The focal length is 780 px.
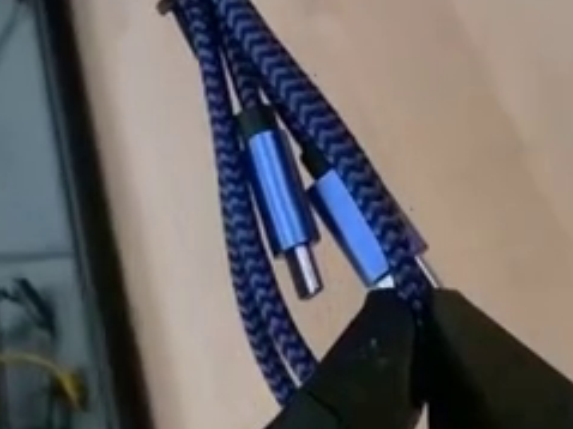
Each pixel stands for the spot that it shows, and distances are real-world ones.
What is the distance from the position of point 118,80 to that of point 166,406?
182 mm

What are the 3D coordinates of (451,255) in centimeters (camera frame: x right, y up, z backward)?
(5.3, -1.3, -24.4)

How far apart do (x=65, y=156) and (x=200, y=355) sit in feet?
0.524

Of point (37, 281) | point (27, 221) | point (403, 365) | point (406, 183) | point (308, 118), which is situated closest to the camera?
point (403, 365)

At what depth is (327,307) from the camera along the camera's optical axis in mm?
293

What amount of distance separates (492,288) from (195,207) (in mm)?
179

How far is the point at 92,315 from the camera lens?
1.375ft

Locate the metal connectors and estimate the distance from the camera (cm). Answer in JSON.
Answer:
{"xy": [358, 238], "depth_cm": 10.9}

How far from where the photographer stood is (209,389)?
1.169 feet

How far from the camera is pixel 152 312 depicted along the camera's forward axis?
402mm

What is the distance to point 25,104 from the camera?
2.899 meters

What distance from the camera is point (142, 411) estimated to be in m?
0.398

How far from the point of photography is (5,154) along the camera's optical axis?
9.927ft

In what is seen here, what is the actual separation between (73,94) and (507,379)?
0.438 m

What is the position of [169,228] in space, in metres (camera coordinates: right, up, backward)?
(-0.057, -0.007, -0.392)

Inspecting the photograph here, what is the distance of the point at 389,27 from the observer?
270mm

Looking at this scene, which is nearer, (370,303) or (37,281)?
(370,303)

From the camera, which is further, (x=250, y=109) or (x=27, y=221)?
(x=27, y=221)
